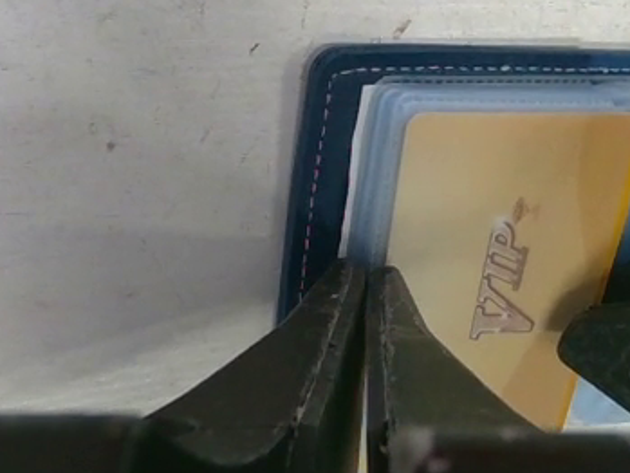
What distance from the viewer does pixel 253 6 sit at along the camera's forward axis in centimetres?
12.3

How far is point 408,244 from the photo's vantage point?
0.151 meters

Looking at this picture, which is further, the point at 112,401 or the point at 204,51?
the point at 112,401

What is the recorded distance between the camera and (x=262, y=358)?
0.097 metres

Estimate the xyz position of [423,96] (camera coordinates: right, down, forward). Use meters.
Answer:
(0.019, -0.025, 0.136)

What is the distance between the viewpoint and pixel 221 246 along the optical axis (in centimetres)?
14.5

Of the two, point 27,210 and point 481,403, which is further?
point 27,210

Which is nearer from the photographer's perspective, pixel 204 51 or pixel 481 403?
pixel 481 403

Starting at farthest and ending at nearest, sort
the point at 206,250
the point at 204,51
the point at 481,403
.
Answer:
the point at 206,250, the point at 204,51, the point at 481,403

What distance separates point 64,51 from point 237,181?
0.120ft

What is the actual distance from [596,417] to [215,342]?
10.6 cm

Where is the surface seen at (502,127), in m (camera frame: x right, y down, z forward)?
(0.035, -0.021, 0.143)

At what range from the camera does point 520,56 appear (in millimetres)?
146

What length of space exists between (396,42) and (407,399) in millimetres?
74

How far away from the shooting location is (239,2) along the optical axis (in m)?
0.122

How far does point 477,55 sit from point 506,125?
0.014 metres

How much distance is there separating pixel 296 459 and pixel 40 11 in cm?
7.7

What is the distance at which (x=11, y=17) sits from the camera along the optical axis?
0.368 ft

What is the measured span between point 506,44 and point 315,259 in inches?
2.15

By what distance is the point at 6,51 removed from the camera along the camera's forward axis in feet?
0.375

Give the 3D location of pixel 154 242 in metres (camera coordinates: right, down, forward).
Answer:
(-0.027, 0.001, 0.140)

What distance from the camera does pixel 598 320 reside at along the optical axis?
15.9cm

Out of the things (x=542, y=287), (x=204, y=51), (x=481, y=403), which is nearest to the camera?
(x=481, y=403)
